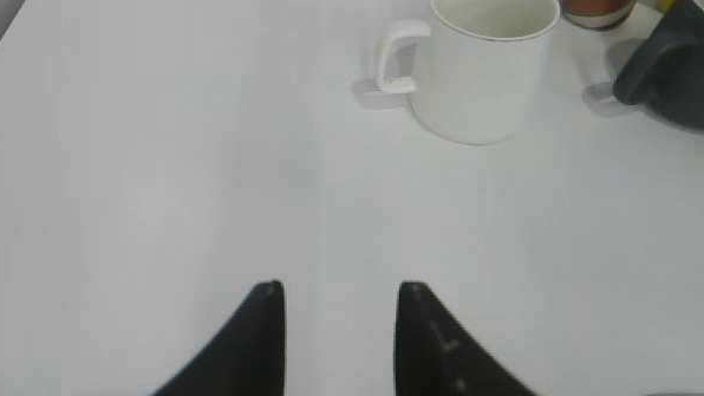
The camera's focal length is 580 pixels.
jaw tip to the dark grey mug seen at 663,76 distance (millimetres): 365
